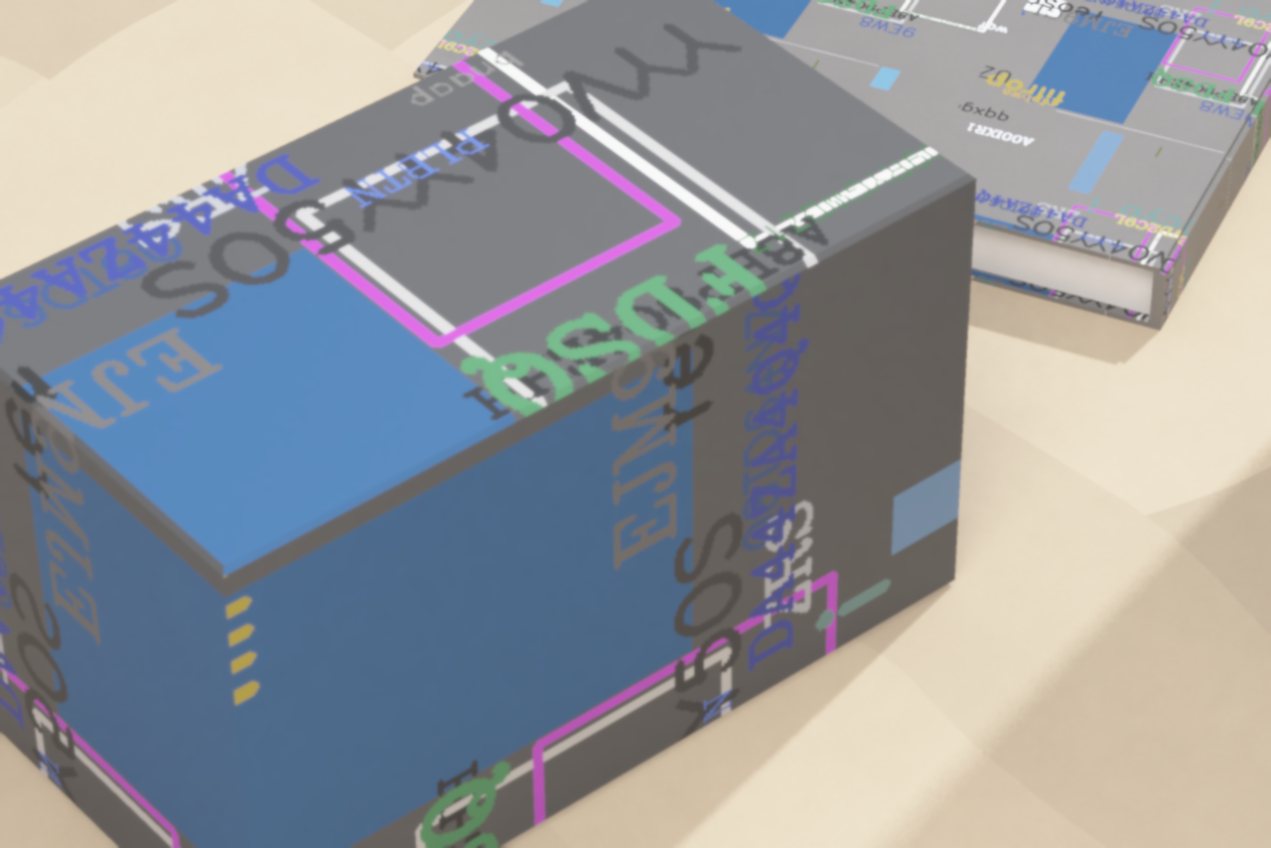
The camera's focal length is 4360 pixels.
Query: If I'm looking through this camera, how far away is the spot at pixel (707, 610)? Reply in plain English.
Result: The camera is 61.6 centimeters from the spot at pixel (707, 610).
Query: If I'm looking through this camera, how far away is the spot at pixel (33, 330)? Reply in plain English.
Result: The camera is 58.1 centimeters from the spot at pixel (33, 330).
Query: If I'm looking through this camera, how far away is the spot at pixel (999, 279)? Reply in plain English.
Result: The camera is 70.9 centimeters from the spot at pixel (999, 279).
Query: If I'm looking through this camera, how far away is the spot at pixel (533, 243)? Reply in plain English.
Result: The camera is 59.4 centimeters from the spot at pixel (533, 243).
Query: If I'm looking through this camera, how far away is the spot at pixel (81, 597)? Reply in plain English.
Result: The camera is 58.4 centimeters from the spot at pixel (81, 597).
Query: If I'm looking through this camera, how far away is the spot at pixel (601, 247)? Reply in plain English.
Result: The camera is 59.3 centimeters from the spot at pixel (601, 247).
Query: What's the depth to the spot at pixel (500, 36)? Reply in plain English.
Result: 74.3 centimeters or so.
